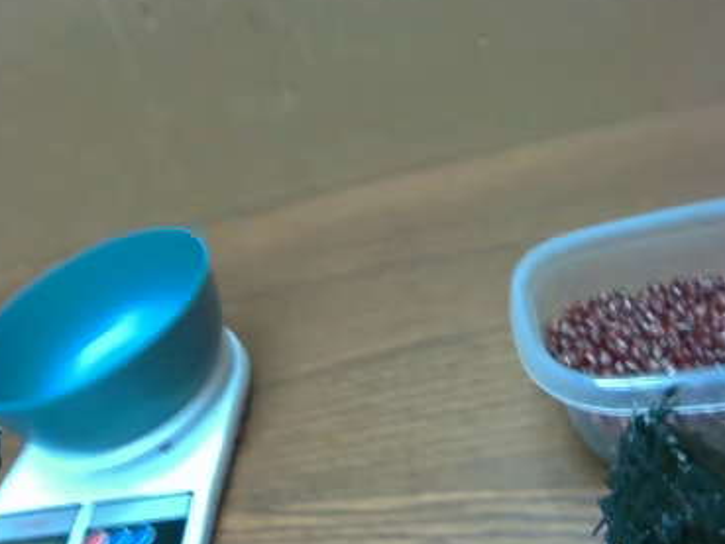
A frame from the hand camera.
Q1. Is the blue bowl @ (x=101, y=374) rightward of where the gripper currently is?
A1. no

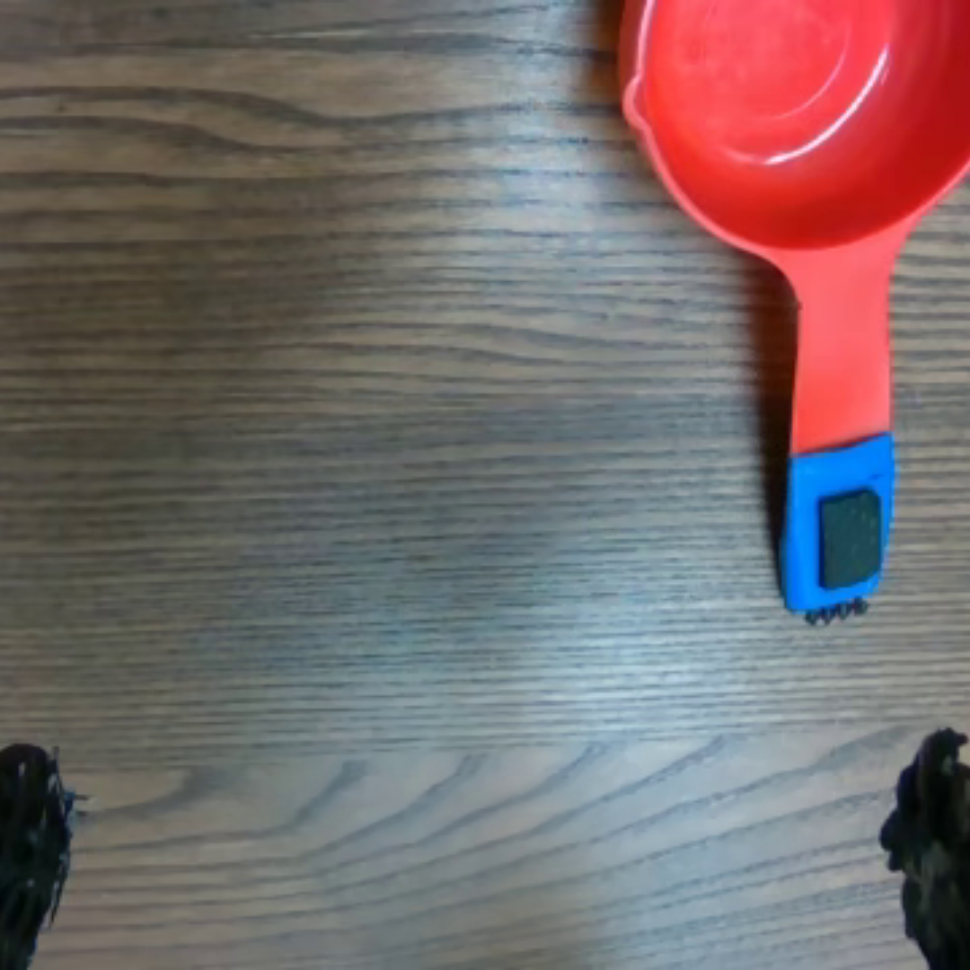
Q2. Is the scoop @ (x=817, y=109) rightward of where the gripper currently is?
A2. yes

